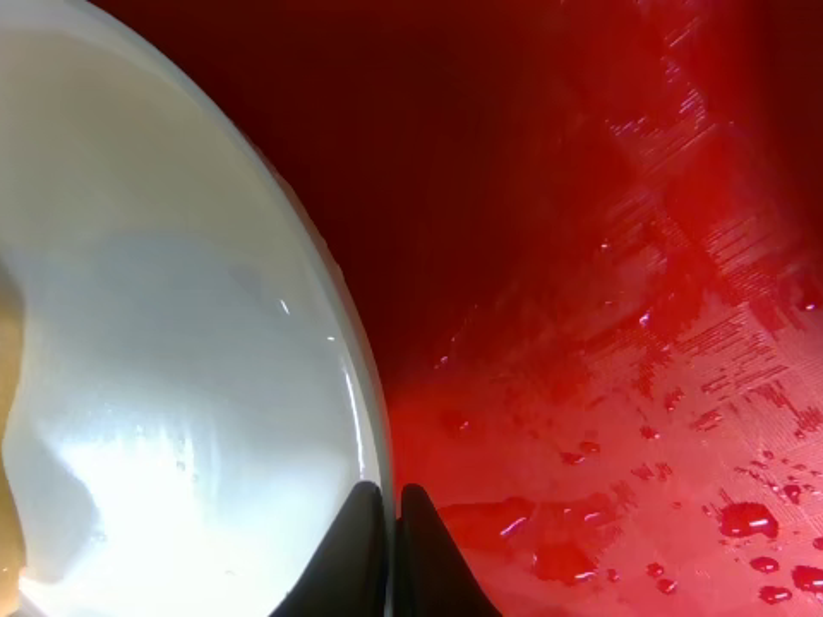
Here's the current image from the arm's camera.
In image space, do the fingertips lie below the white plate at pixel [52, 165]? Yes
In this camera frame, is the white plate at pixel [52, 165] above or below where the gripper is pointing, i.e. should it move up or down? Up
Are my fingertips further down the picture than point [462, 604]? No
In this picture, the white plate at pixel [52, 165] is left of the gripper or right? Left
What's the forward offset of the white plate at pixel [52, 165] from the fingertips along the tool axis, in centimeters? Around 5.3cm
